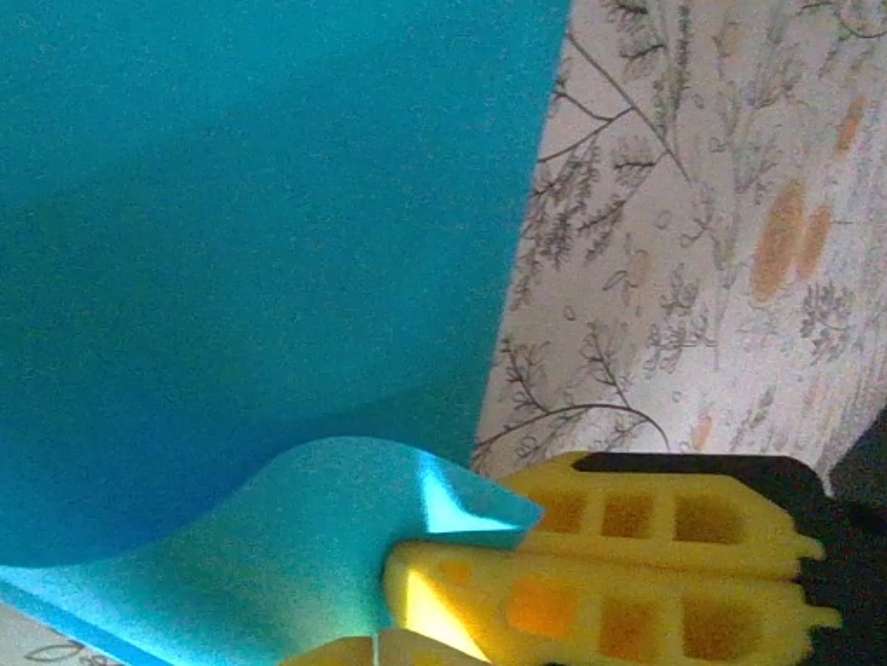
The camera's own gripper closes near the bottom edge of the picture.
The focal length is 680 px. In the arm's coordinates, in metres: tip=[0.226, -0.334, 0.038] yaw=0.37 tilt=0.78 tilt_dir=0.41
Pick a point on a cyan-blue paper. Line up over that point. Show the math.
Cyan-blue paper: pixel (137, 250)
Going straight down, the gripper lands at: (291, 602)
Gap right in the picture ≈ -0.016 m
Gap up in the picture ≈ 0.056 m
Picture right, in the arm's axes = (cos(yaw), sin(yaw)) = (cos(0.37), sin(0.37)) = (0.932, 0.362)
Picture up, in the arm's axes = (-sin(yaw), cos(yaw)) = (-0.362, 0.932)
Move = gap right · picture right + gap up · picture up = -0.016 · (0.932, 0.362) + 0.056 · (-0.362, 0.932) = (-0.035, 0.046) m
Target = tip + move = (0.226, -0.334) + (-0.035, 0.046) = (0.191, -0.288) m
Length of the move = √((-0.035)² + 0.046²) = 0.058 m
Already lined up (within 0.02 m)? 0.058 ≥ 0.02, so no
